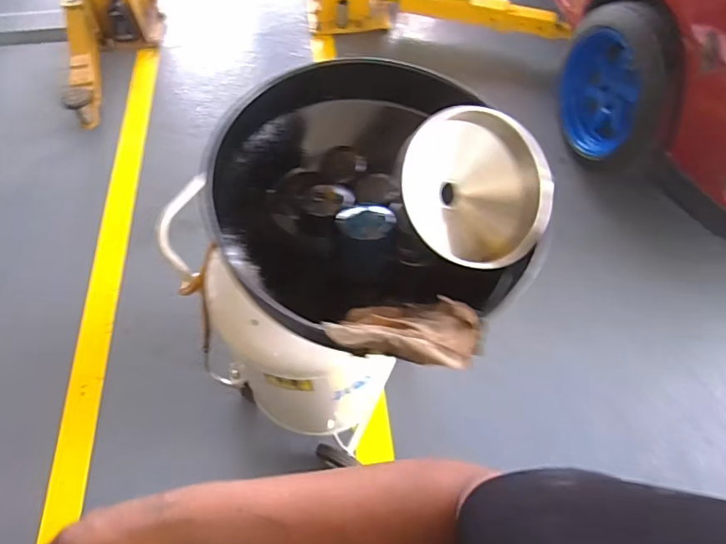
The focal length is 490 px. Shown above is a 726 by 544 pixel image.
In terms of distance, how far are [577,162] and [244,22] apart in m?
1.736

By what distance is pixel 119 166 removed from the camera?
1.780m

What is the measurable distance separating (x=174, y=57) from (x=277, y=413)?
170.5 cm

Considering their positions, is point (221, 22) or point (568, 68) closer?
point (568, 68)

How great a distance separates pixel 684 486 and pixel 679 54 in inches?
47.83

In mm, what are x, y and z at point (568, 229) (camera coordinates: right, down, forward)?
(854, -197, 2180)

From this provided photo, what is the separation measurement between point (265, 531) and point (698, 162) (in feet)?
5.814

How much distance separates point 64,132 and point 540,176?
6.498 ft

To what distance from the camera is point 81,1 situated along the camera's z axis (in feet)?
5.900

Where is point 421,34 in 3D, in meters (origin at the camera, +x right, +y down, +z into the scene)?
(0.285, -1.214, 2.405)

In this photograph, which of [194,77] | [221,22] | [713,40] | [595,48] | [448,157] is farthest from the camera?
[221,22]

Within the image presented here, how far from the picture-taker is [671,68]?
157.3 centimetres

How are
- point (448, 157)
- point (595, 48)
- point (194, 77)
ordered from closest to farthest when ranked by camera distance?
point (448, 157), point (595, 48), point (194, 77)

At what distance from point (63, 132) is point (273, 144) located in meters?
1.681

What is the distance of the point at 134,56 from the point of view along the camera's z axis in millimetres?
2020

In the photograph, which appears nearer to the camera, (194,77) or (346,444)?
(346,444)

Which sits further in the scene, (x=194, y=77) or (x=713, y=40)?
(x=194, y=77)

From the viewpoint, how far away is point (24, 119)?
70.45 inches

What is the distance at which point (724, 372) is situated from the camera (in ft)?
5.157

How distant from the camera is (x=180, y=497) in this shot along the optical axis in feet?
1.244

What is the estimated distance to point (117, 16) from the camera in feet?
6.241

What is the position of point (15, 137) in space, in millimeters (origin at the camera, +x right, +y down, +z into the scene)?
(-1413, -546, 1776)

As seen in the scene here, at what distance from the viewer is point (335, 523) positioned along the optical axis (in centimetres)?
36.8
